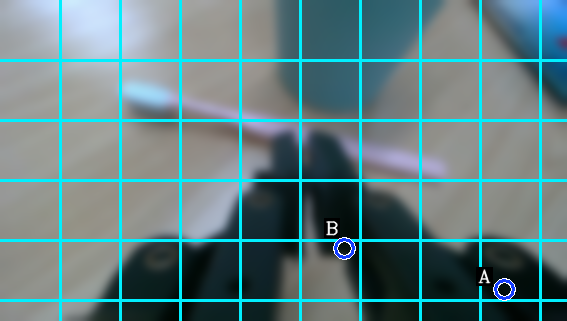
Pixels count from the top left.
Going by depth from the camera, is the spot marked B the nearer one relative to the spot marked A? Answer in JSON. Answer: {"estimate": false}
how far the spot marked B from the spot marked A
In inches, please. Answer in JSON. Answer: {"estimate_in": 1.5}
